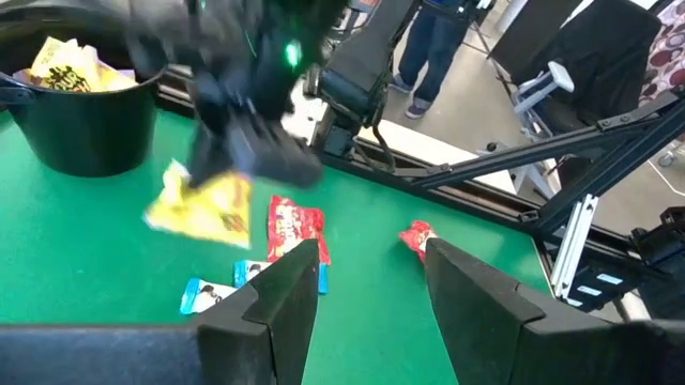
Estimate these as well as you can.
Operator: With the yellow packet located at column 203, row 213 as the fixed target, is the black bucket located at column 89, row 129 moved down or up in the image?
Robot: Down.
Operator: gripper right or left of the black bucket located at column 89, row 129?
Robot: Right.
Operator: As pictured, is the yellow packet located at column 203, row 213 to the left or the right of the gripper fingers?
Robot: Left.
